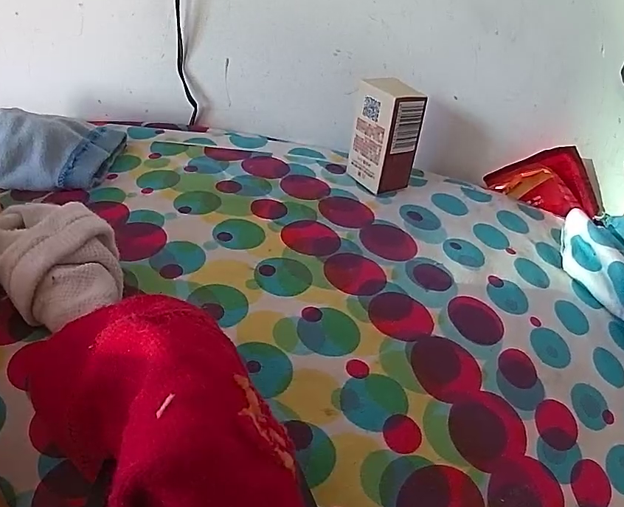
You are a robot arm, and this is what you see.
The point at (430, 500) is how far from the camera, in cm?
about 12.3 centimeters
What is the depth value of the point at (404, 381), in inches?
about 6.3 inches
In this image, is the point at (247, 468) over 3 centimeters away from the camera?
yes
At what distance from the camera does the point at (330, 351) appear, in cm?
about 16.4 centimeters
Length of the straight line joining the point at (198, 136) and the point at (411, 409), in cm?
about 22.3 centimeters
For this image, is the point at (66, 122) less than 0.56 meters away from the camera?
yes
